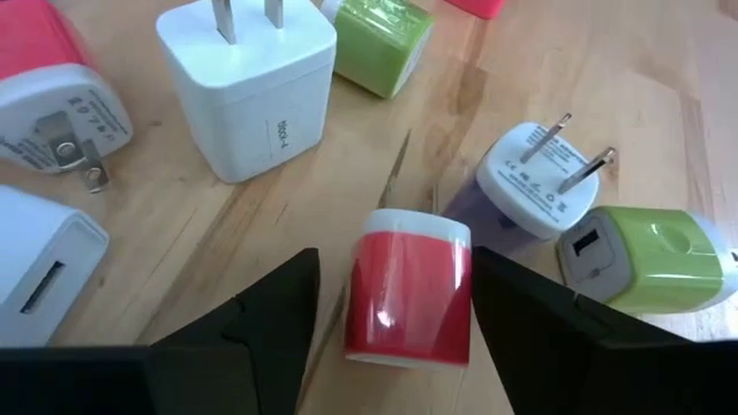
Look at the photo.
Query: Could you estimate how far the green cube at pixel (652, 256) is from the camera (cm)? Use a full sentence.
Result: The range from the camera to the green cube at pixel (652, 256) is 10.2cm.
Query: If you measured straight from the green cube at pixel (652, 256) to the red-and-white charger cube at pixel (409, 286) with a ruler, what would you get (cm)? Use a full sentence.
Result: The distance separating the green cube at pixel (652, 256) and the red-and-white charger cube at pixel (409, 286) is roughly 7.0cm.
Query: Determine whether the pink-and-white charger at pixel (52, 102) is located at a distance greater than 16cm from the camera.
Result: Nope
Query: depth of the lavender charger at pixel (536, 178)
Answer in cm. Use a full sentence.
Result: From the viewpoint of this photo, the lavender charger at pixel (536, 178) is 10.0cm away.
